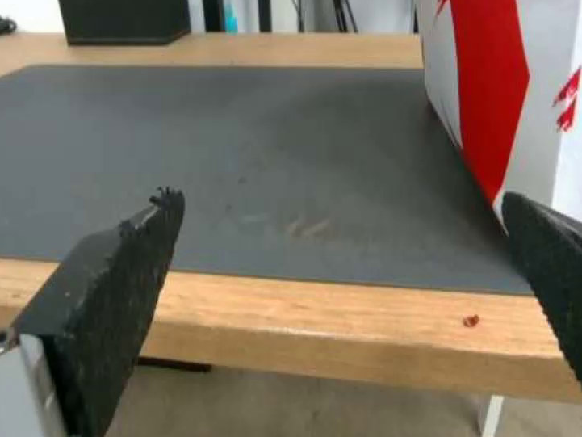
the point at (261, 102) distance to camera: 467 millimeters
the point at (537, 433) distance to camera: 1011 millimeters
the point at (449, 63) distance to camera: 275 millimeters
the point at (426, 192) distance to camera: 310 millimeters
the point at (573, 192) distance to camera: 196 millimeters
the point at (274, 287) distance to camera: 247 millimeters
